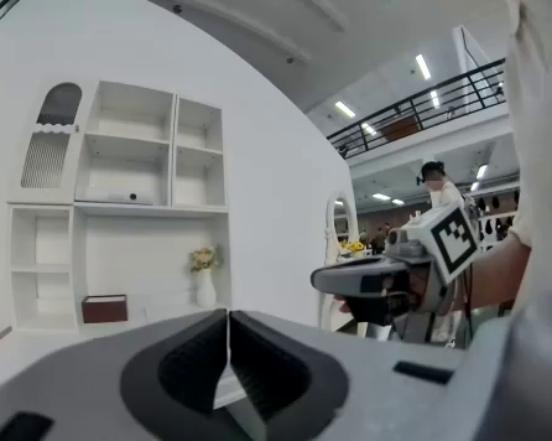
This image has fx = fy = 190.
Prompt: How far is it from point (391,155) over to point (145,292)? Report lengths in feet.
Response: Between point (391,155) and point (145,292), the distance is 14.8 feet.

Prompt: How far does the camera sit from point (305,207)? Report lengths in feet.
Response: Point (305,207) sits 5.5 feet from the camera.

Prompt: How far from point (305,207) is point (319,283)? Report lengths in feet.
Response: Measured point to point, point (319,283) and point (305,207) are 4.9 feet apart.

